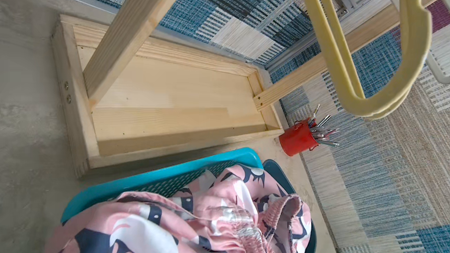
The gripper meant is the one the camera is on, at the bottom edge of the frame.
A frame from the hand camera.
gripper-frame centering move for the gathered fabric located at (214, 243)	Left: 0.031 m, then down: 0.128 m.
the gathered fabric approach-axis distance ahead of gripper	0.097 m.
